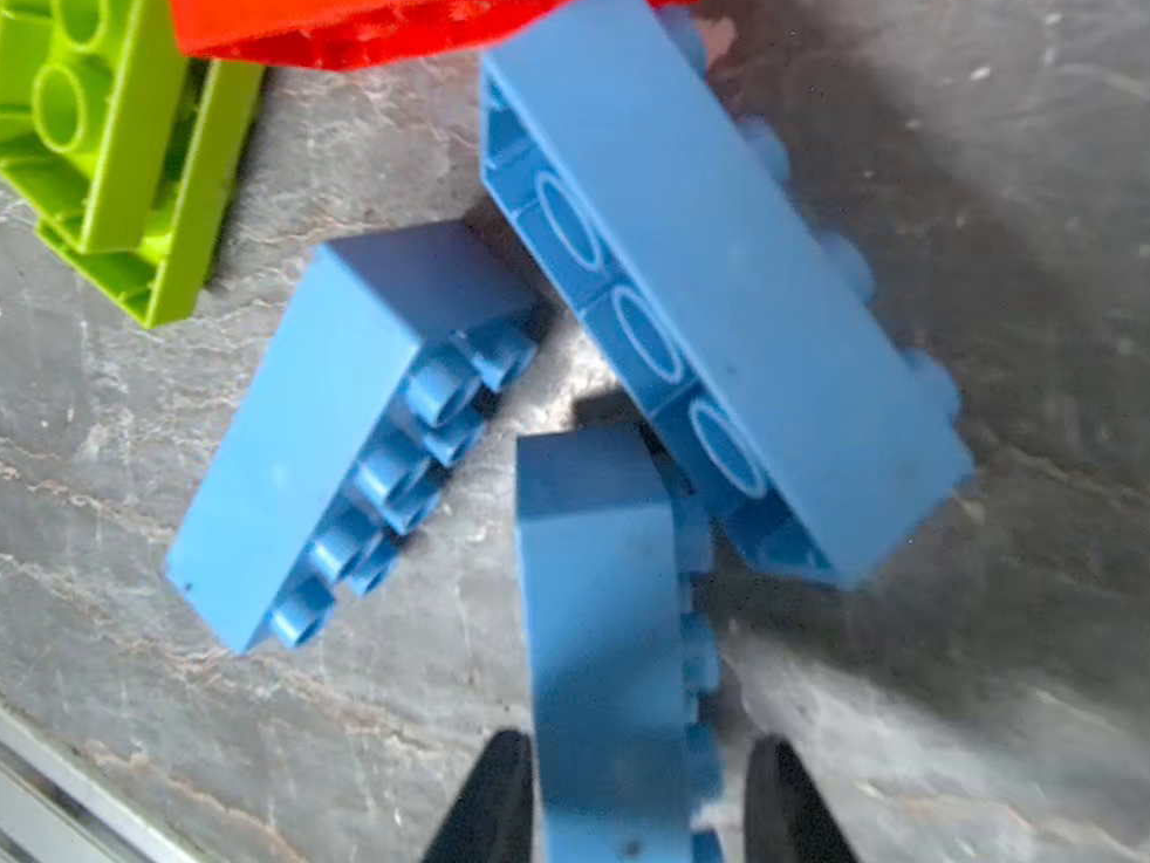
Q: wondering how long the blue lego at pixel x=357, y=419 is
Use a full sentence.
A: The estimated length of the blue lego at pixel x=357, y=419 is 0.070 m.
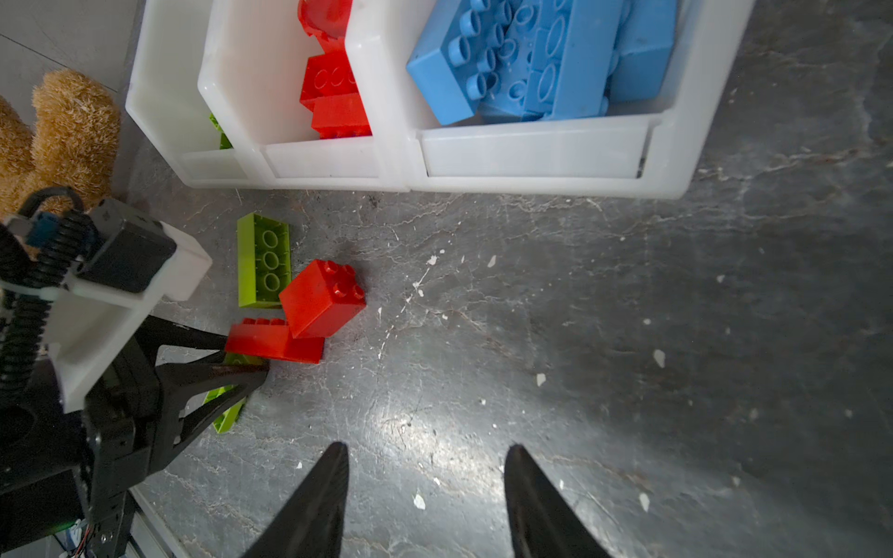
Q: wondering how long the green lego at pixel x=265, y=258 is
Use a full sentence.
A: The estimated length of the green lego at pixel x=265, y=258 is 0.065 m.
